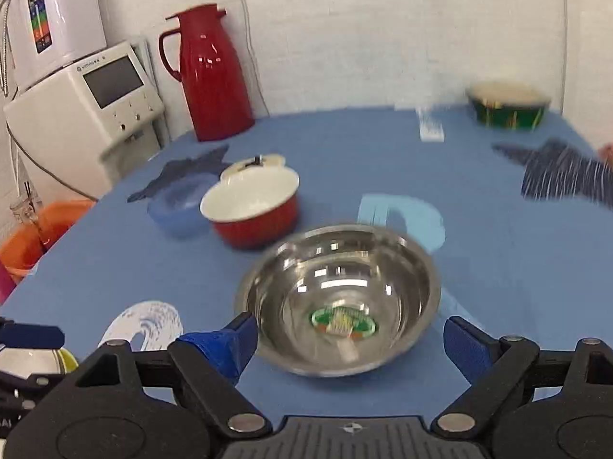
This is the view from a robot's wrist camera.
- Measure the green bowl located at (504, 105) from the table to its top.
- 2.0 inches.
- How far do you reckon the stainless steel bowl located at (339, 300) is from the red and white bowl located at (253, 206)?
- 7.1 inches.
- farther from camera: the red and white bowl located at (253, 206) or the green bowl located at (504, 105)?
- The green bowl.
